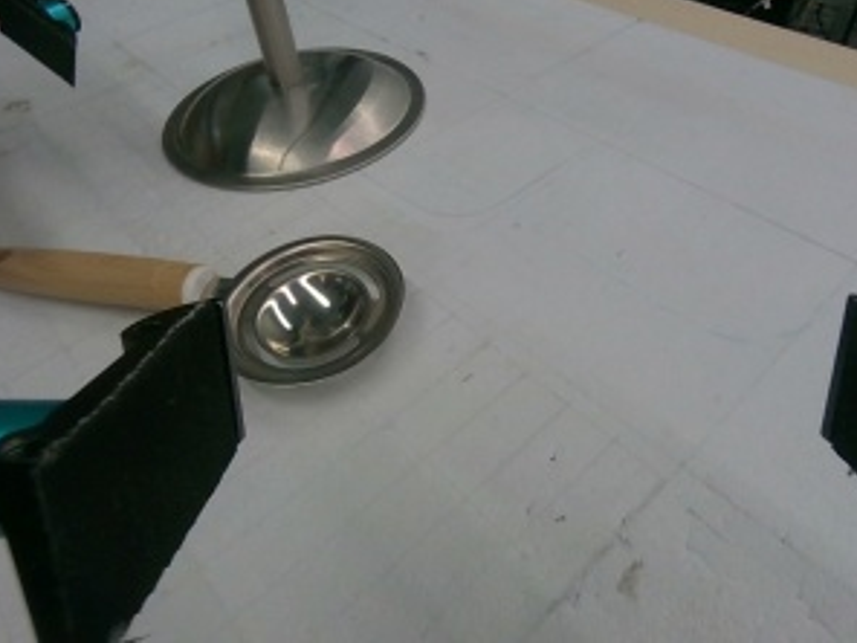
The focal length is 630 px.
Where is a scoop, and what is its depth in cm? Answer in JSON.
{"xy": [311, 302], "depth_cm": 24.1}
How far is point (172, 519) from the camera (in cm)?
7.3
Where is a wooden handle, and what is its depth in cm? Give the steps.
Location: (91, 276)
Edge pixels: (82, 299), (87, 253)
Size in the image = sqrt((87 - 82)^2 + (299 - 253)^2) = 46 px
True size ≈ 1.9 cm
Depth = focal length * true size / size in the image = 630 * 1.9 / 46 = 26.0 cm
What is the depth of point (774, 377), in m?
0.214
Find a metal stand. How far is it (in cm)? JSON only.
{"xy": [299, 114], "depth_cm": 34.5}
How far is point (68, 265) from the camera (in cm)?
25.4
